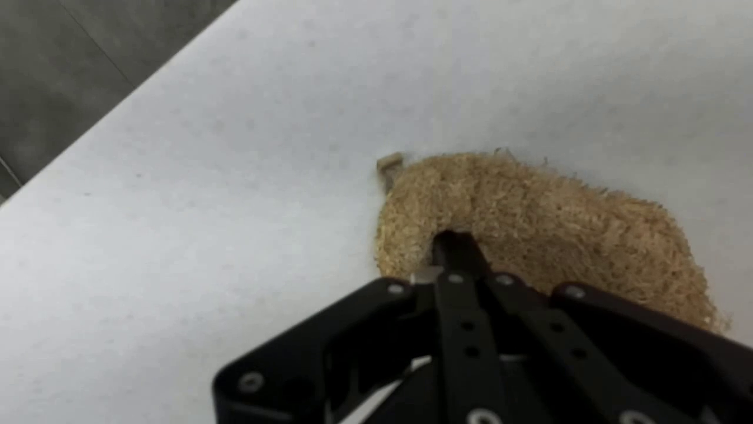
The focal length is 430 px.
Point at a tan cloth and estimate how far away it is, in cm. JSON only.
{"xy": [565, 218], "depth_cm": 15.5}
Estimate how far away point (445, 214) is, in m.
0.159
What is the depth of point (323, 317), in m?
0.107
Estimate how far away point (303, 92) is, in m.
0.159
